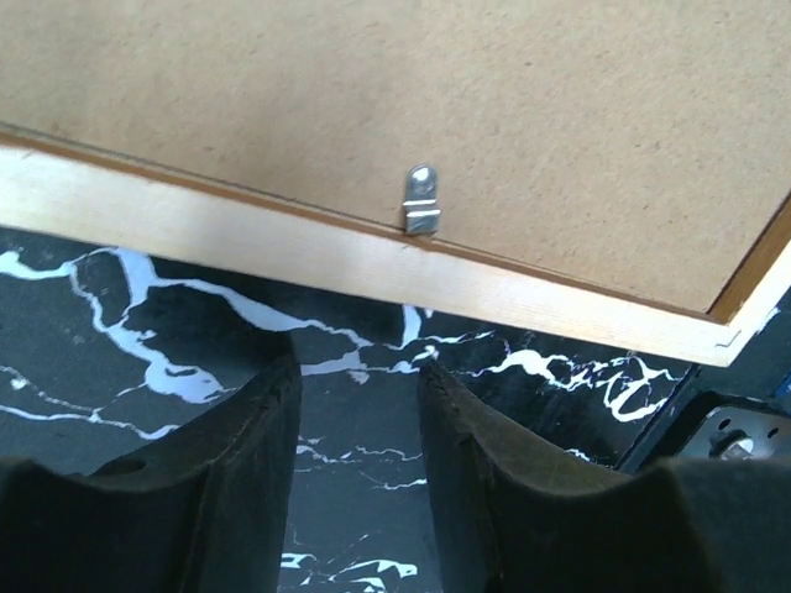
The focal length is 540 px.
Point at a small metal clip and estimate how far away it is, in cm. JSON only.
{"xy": [420, 188], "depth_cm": 12.1}
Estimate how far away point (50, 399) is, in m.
0.132
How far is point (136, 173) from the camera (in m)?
0.097
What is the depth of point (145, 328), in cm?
13.1
